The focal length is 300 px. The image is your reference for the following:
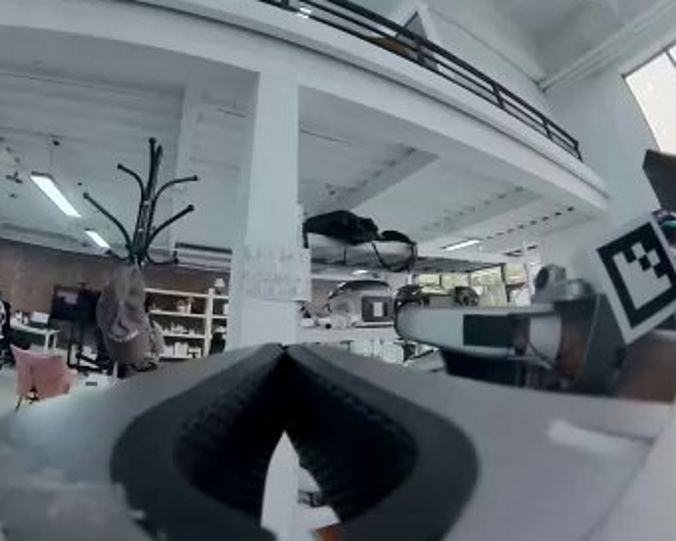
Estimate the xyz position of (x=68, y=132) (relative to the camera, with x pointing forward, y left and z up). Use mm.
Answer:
(1652, 2198, 1024)

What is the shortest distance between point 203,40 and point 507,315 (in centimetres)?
156.3

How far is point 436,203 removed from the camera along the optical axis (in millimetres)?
3748

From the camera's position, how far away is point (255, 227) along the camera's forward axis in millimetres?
1099

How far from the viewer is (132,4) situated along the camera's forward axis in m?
0.846

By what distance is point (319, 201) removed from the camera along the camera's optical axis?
10.722 ft

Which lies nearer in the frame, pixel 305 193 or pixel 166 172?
pixel 166 172

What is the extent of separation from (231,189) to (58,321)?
4.121 meters

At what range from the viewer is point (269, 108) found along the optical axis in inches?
46.56

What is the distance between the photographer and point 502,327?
187 mm

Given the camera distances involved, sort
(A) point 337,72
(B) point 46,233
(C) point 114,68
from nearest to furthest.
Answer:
(C) point 114,68 → (A) point 337,72 → (B) point 46,233

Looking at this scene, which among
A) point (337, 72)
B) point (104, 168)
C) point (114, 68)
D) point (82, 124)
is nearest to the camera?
point (114, 68)

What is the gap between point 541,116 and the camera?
341.0 centimetres

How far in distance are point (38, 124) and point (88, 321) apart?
3877 millimetres

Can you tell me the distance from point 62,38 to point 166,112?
0.952 meters

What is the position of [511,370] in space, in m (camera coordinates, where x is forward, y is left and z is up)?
(0.219, -0.128, -0.077)

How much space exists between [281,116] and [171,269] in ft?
14.725

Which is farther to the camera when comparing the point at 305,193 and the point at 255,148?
the point at 305,193

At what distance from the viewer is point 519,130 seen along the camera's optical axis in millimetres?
2351

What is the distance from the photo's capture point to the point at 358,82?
59.33 inches

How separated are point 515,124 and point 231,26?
244.4 centimetres

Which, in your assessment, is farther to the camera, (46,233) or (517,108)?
(46,233)

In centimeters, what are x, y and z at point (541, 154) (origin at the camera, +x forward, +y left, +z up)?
(270.4, -210.7, 103.3)
